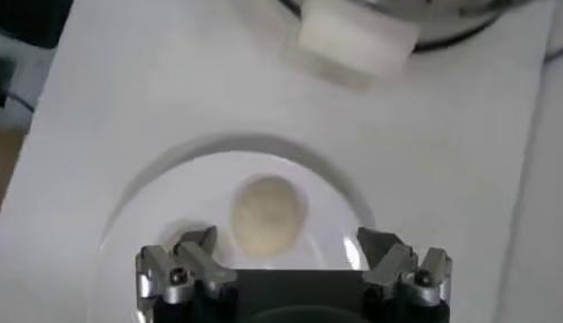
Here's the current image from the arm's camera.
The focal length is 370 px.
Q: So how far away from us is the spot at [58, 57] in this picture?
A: 38.4 cm
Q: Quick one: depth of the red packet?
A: red packet not found
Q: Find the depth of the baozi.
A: 40.0 cm
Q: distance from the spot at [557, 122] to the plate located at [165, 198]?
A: 47.7 cm
